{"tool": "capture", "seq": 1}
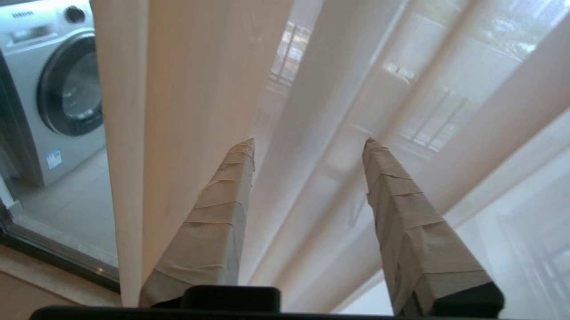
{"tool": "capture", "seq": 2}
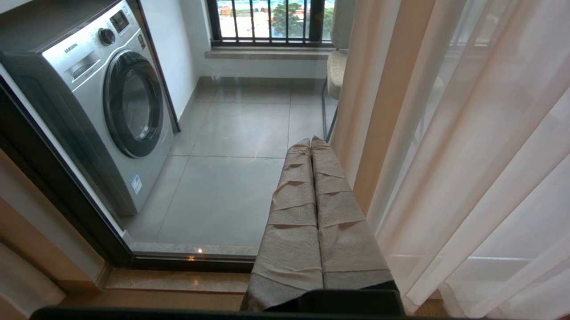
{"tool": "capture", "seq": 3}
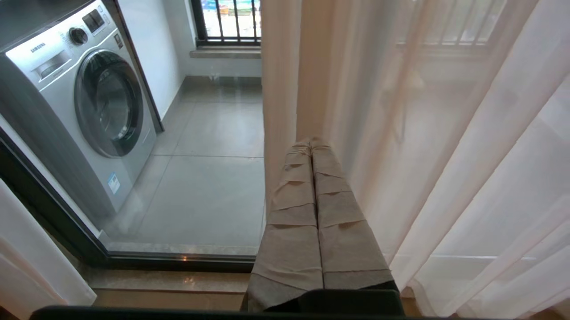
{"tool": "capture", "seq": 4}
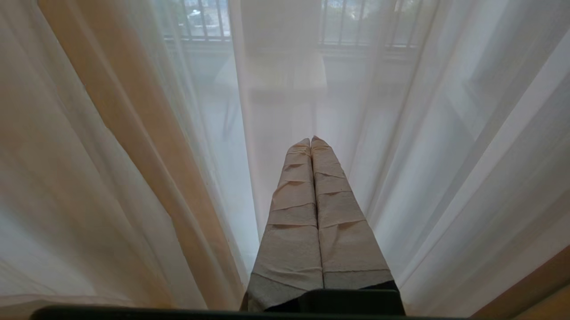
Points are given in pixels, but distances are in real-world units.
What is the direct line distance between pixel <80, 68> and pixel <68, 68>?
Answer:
20 mm
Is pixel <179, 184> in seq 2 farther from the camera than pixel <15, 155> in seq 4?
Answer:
yes
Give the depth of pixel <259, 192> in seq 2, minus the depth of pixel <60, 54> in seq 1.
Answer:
444 mm
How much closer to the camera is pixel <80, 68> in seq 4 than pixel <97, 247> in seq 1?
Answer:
703 mm
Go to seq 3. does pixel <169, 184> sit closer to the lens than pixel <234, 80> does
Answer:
yes
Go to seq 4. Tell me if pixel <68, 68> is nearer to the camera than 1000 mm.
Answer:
yes
